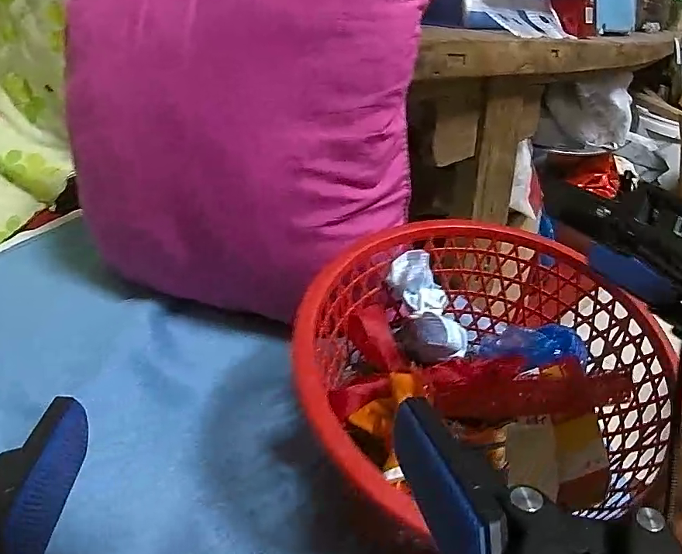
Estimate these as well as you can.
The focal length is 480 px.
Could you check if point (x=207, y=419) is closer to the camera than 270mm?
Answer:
No
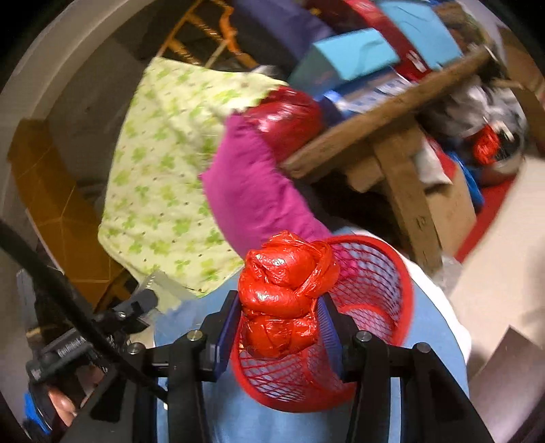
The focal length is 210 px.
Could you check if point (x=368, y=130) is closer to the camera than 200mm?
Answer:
No
